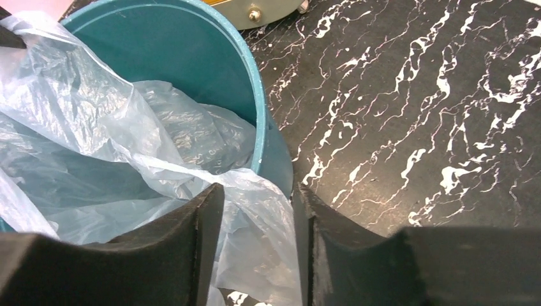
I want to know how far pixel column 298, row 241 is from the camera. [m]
0.130 m
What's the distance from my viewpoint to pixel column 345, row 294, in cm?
6.1 cm
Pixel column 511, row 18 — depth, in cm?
41.1 cm
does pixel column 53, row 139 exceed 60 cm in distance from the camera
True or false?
false
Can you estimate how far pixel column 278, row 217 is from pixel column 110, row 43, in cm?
23.9 cm
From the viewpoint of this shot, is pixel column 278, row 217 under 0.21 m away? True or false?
true
